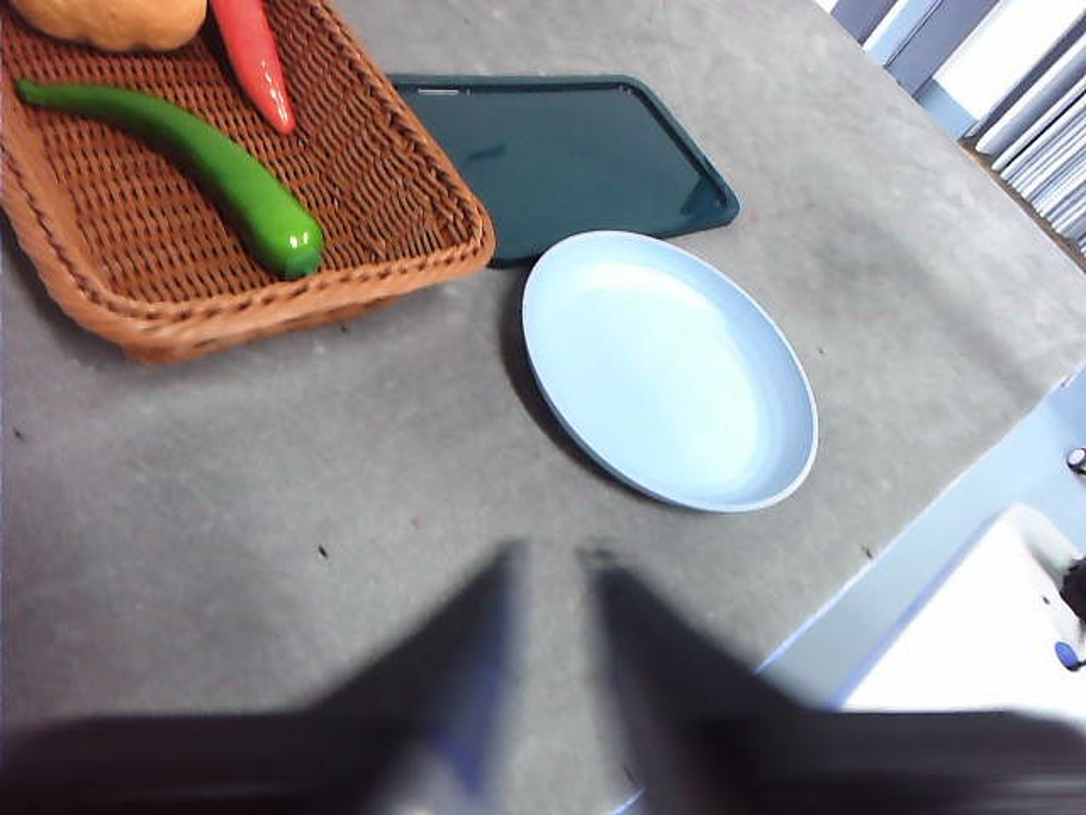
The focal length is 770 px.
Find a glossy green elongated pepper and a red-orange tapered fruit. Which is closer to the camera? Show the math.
Glossy green elongated pepper: pixel (187, 153), depth ~ 36.6 cm
Red-orange tapered fruit: pixel (255, 60), depth ~ 41.5 cm
Depths: 36.6 < 41.5
Closer: glossy green elongated pepper
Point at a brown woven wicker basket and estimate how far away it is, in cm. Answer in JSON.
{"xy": [399, 187], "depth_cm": 40.3}
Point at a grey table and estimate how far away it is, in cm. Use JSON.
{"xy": [255, 493], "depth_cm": 32.4}
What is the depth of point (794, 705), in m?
0.078
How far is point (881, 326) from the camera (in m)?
0.621
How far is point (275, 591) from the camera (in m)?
0.306
